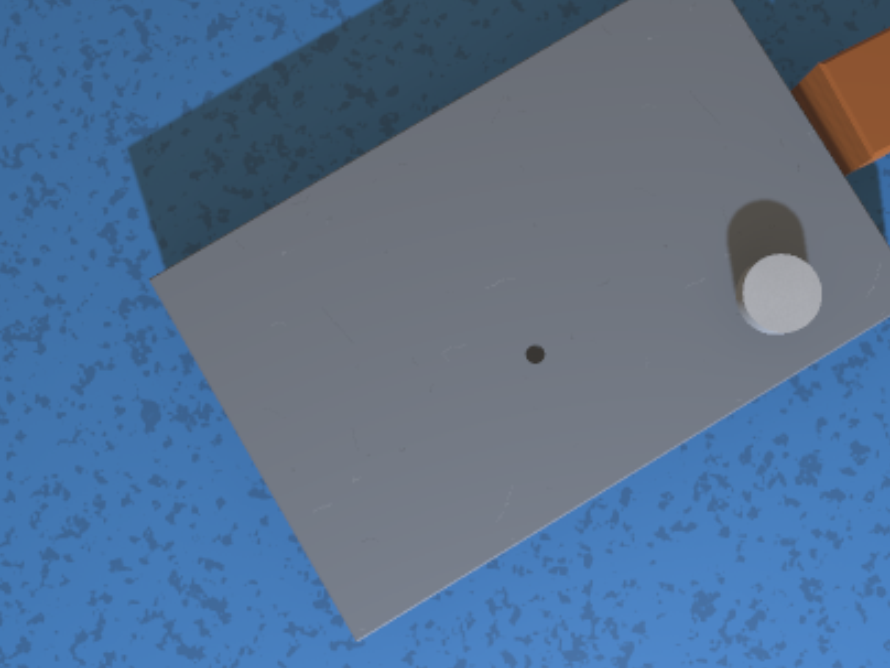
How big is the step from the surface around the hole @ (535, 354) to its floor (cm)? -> 1
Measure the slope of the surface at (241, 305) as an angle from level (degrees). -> 0
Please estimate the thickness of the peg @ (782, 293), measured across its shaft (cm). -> 2
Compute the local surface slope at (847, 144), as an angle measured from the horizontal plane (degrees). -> 90
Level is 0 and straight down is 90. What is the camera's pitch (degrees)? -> 86
